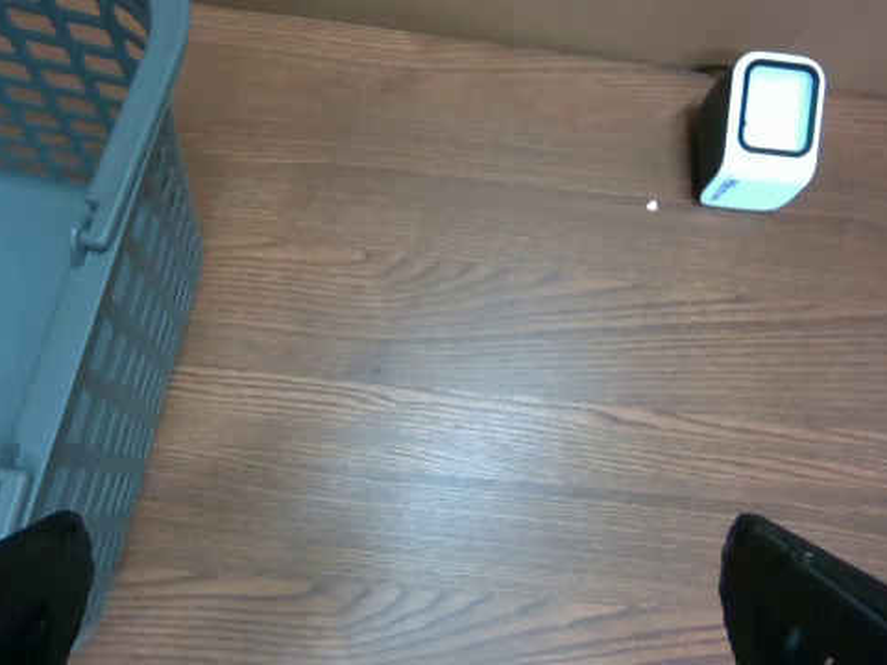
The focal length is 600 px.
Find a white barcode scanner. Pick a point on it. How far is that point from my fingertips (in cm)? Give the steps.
Where the fingertips would meet: at (393, 546), depth ≈ 9.5 cm
White barcode scanner: at (758, 126), depth ≈ 54.5 cm
Ahead = object depth - fingertip depth = 54.5 - 9.5 = 45.0 cm
Right of the fingertips ≈ 32.9 cm
Down from the fingertips ≈ -22.4 cm
Distance = √(ahead² + right² + down²) = √(45.0² + 32.9² + (-22.4)²) = 60.1 cm
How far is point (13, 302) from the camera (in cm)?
51.0
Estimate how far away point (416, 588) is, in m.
0.478
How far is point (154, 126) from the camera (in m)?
0.268
